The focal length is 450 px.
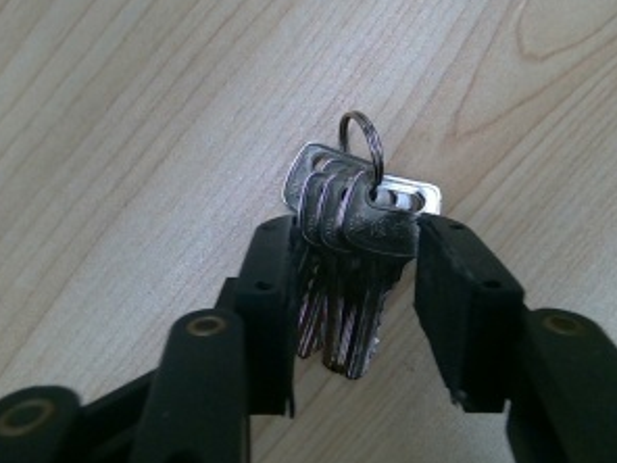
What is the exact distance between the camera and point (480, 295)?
7.0 cm

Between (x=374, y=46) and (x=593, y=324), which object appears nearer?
(x=593, y=324)

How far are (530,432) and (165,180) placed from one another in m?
0.10

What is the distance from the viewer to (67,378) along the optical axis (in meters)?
0.12

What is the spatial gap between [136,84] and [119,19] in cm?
1.9

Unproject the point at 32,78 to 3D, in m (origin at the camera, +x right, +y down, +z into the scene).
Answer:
(-0.078, -0.043, 0.127)

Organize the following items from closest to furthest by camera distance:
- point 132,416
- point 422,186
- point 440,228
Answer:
point 132,416
point 440,228
point 422,186

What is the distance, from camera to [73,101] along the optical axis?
0.412ft

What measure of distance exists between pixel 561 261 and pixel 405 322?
4.6 cm

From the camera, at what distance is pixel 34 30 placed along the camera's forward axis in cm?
12.7

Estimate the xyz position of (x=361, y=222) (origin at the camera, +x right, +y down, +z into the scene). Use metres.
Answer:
(0.011, -0.002, 0.097)

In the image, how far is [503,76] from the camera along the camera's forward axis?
118 millimetres

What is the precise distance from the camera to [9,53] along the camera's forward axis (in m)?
0.13

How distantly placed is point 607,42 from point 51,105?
0.15m

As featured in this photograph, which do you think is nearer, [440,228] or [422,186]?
[440,228]

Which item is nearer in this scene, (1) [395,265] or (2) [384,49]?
(1) [395,265]

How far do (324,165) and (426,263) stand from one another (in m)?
0.03

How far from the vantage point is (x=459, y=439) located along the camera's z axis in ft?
0.39

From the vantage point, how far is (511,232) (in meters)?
0.12

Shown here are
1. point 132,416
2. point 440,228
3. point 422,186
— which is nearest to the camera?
point 132,416

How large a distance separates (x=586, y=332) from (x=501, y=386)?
17 millimetres

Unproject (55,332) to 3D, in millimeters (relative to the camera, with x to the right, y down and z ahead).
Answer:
(-70, 28, 126)

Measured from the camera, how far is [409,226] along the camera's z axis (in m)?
0.10
